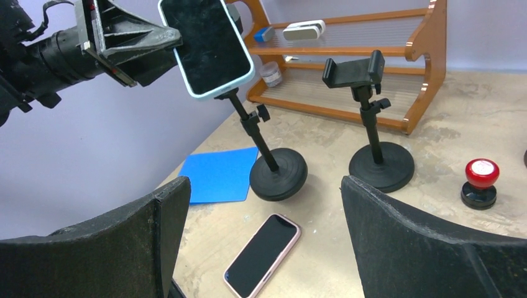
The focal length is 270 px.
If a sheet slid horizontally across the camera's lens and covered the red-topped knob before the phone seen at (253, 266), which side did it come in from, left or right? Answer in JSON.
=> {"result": "right"}
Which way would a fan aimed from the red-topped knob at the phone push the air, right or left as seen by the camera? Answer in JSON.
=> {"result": "left"}
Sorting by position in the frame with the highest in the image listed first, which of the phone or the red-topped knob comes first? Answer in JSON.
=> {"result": "the red-topped knob"}
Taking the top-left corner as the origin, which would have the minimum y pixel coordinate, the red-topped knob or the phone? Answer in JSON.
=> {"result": "the red-topped knob"}
